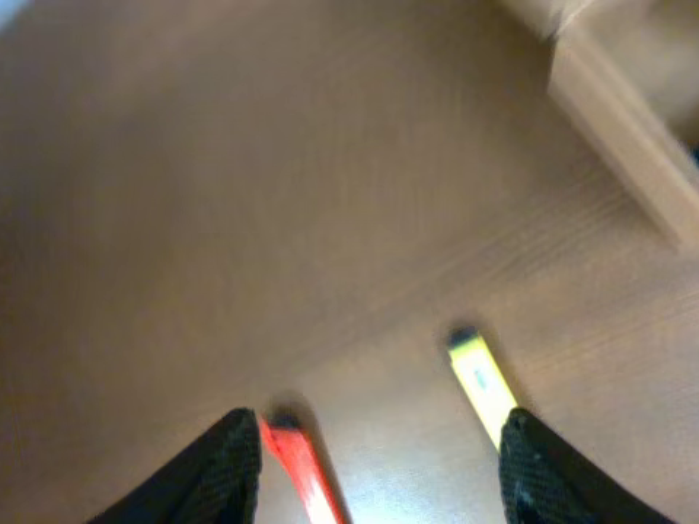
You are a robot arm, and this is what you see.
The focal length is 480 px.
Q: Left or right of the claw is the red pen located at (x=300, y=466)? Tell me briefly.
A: Left, no doubt.
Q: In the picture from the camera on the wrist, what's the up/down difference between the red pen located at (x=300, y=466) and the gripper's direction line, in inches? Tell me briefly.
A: Approximately 9.4 inches down.
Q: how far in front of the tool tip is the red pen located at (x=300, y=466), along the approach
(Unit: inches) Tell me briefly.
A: 7.7 inches along the approach axis.
